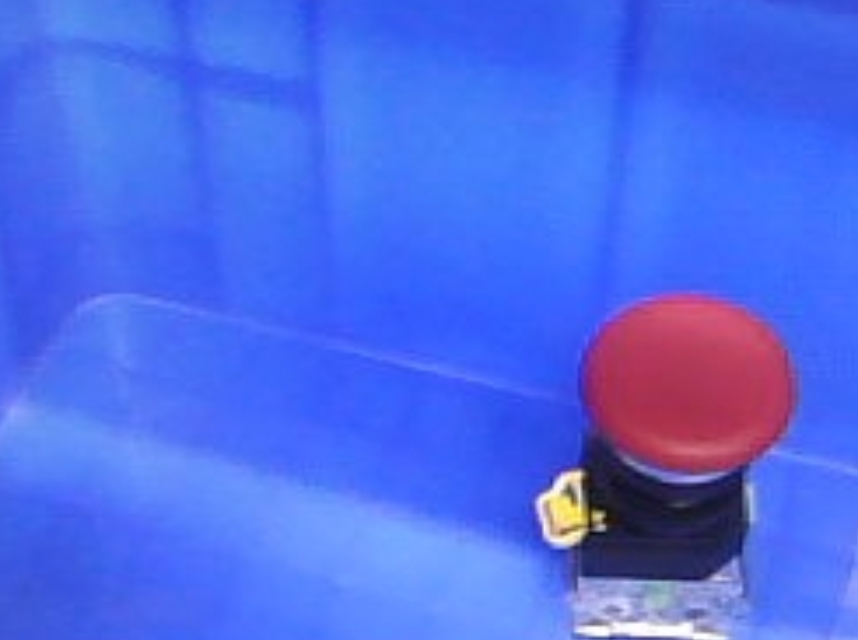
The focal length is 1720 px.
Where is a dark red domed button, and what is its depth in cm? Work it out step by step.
Position in the image: (684, 375)
Edges: (583, 384), (793, 384)
Size in the image = 793 - 583 = 210 px
True size ≈ 3.7 cm
Distance from the camera = focal length × true size / size in the image = 1720 × 3.7 / 210 = 30.3 cm
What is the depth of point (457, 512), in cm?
38.2
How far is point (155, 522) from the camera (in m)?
0.38
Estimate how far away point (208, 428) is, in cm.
39.9
